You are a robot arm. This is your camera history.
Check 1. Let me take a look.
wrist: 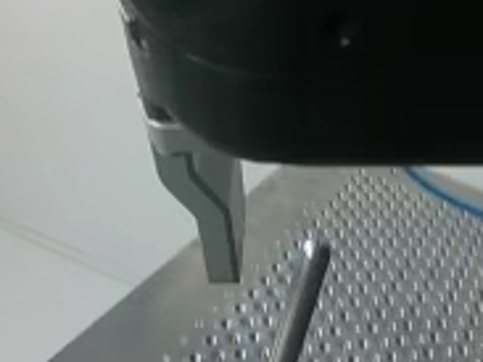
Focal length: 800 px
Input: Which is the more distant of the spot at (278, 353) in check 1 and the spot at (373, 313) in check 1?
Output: the spot at (373, 313) in check 1
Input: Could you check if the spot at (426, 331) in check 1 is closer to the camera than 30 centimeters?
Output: no
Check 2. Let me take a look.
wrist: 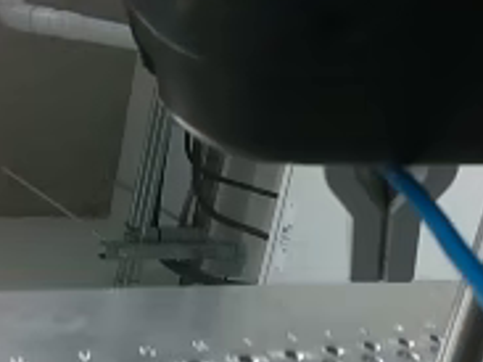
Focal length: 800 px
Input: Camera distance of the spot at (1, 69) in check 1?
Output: 156.2 centimeters
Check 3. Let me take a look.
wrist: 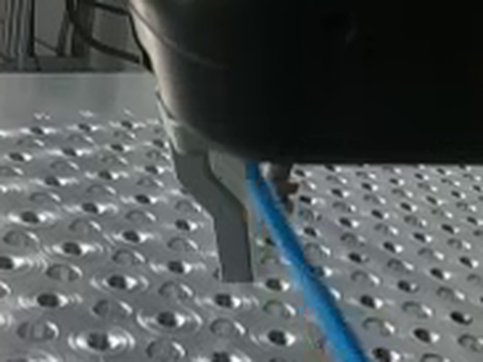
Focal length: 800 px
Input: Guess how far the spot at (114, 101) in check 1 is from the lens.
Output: 147.1 centimeters
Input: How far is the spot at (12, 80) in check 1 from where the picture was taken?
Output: 156.0 centimeters
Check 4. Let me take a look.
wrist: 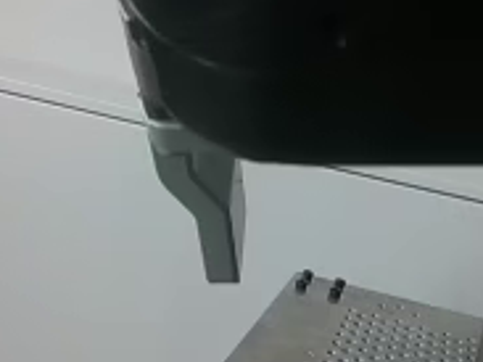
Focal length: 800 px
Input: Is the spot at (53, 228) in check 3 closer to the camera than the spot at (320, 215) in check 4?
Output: yes
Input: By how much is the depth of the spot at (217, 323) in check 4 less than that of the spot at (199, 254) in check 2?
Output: 85.7 centimeters
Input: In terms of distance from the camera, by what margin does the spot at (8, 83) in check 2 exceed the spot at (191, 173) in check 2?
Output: 32.9 centimeters
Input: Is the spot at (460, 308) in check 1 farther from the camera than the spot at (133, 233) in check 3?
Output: yes
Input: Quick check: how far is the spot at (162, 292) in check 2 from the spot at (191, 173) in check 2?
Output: 180.7 centimeters
